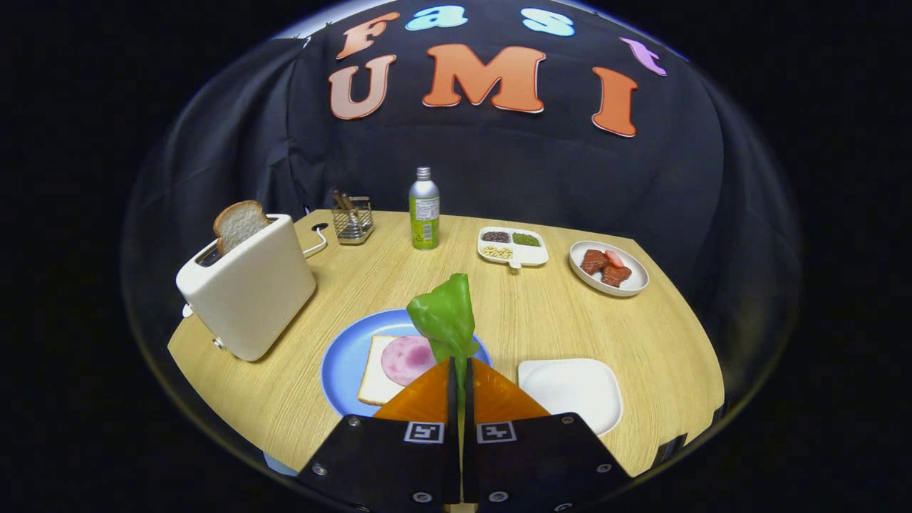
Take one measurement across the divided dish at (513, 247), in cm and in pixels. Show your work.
Physical size ≈ 16.3 cm
Edge pixels: (477, 244), (547, 251)
Size in pixels = √((547 − 477)² + (251 − 244)²) = 70 px
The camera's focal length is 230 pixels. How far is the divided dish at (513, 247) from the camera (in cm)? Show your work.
Distance = focal length × physical size ÷ size in pixels = 230 × 16.3 ÷ 70 = 53.6 cm
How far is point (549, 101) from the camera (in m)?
0.48
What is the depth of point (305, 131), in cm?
69.3
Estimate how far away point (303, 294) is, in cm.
32.5
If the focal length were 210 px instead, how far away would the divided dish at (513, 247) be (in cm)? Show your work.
Distance = focal length × physical size ÷ size in pixels = 210 × 16.3 ÷ 70 = 48.9 cm
